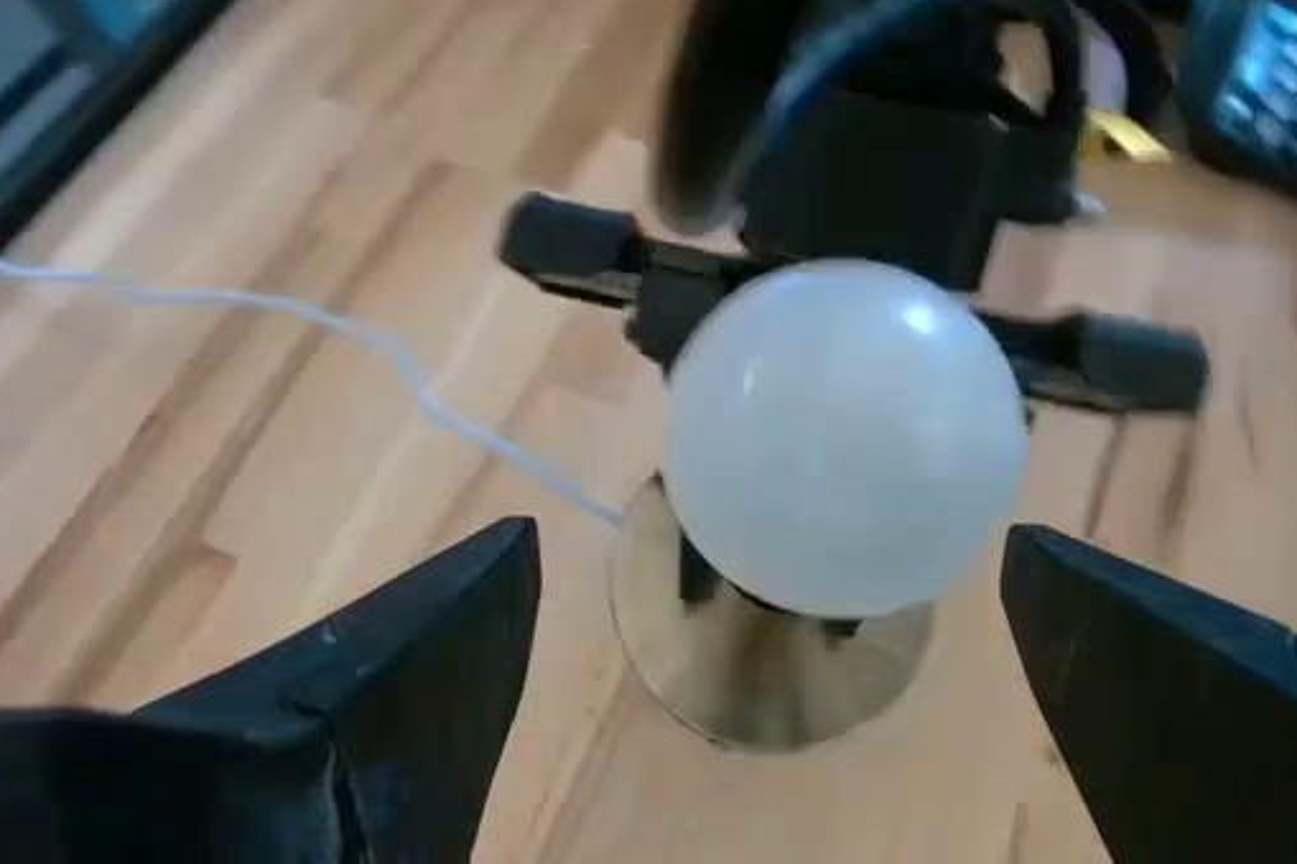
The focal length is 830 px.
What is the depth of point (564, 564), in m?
0.377
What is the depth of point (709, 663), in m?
0.264
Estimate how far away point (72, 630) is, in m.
0.365
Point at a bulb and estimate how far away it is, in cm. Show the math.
Pixel: (862, 368)
Endpoints: (669, 425), (1025, 453)
Apparent size = √((1025 − 669)² + (453 − 425)²) = 357 px
Actual size ≈ 6.2 cm
Depth = focal length × actual size / apparent size = 830 × 6.2 / 357 = 14.4 cm
